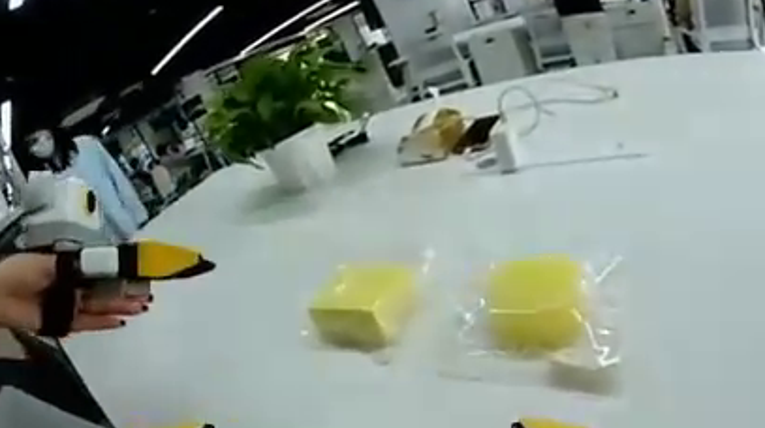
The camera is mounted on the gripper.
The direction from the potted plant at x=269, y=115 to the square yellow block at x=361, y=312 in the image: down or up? down
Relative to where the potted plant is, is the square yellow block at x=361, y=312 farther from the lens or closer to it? closer
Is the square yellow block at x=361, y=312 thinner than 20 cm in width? yes
